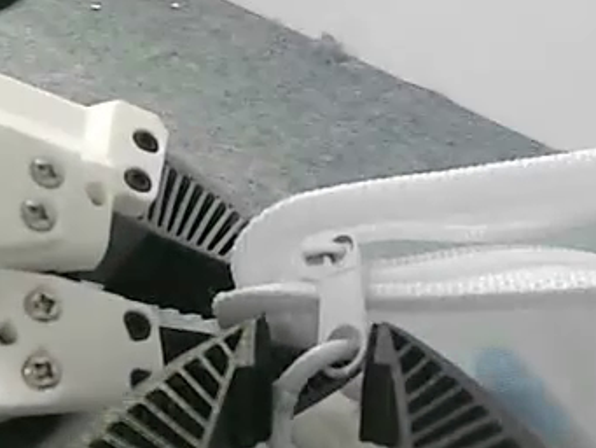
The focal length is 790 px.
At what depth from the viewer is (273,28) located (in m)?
0.612

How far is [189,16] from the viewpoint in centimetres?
61.7

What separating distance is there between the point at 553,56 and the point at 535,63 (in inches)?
0.53

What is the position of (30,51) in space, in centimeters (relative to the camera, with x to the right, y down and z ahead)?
(-18.5, -12.0, 55.3)

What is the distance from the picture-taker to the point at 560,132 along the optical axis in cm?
50.5

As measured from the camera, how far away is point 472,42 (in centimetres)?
52.1

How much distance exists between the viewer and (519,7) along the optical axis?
0.488m

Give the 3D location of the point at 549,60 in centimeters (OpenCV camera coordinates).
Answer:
(16.0, -10.4, 48.9)

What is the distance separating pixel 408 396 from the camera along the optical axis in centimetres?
10.9

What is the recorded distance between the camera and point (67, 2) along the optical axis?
61.8 cm

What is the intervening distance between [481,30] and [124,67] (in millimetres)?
245

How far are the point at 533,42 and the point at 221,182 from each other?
219 mm

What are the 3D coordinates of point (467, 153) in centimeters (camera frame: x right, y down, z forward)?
(10.8, -4.5, 49.5)

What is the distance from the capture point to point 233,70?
0.555 meters

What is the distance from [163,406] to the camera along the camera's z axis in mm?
113

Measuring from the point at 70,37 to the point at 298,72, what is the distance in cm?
16.7
